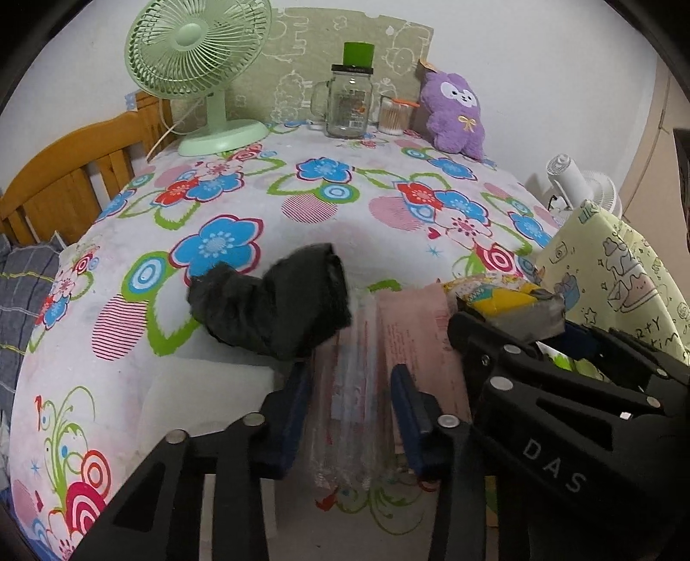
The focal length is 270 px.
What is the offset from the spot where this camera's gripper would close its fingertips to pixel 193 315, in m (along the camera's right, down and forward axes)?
(-0.092, -0.027, 0.009)

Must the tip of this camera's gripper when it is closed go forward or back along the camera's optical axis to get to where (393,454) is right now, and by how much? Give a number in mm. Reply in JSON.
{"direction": "back", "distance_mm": 20}

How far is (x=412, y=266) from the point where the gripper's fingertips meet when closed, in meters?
0.11

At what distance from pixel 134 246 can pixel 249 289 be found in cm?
17.1

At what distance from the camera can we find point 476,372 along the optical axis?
10.2 cm

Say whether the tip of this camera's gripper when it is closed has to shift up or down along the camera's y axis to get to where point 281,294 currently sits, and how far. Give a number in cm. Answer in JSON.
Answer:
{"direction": "up", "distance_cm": 3.8}

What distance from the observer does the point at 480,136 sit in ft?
1.38

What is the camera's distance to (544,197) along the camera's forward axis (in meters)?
0.71

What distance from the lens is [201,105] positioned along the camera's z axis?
1.277 ft

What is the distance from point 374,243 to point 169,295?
0.554 ft

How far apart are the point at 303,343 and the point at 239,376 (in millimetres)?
37

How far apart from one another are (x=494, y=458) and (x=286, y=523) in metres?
0.10

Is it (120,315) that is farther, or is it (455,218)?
(455,218)

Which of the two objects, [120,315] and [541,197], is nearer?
[120,315]

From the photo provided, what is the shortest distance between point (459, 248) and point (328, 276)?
0.17 metres

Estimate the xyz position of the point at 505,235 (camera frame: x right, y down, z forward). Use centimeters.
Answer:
(18.1, -7.6, 26.0)

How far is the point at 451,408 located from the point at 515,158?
819 millimetres

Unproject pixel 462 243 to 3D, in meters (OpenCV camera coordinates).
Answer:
(0.112, -0.057, 0.237)

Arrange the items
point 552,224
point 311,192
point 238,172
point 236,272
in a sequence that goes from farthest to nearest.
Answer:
1. point 552,224
2. point 238,172
3. point 311,192
4. point 236,272

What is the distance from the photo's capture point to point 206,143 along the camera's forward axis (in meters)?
0.33

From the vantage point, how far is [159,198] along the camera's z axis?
248 millimetres

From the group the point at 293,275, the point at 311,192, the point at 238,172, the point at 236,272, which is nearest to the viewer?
the point at 293,275

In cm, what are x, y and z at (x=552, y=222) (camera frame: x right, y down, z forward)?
(33.5, -13.0, 32.5)

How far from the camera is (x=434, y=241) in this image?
0.23 metres

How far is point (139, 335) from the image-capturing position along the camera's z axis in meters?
0.14

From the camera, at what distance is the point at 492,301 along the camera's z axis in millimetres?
111
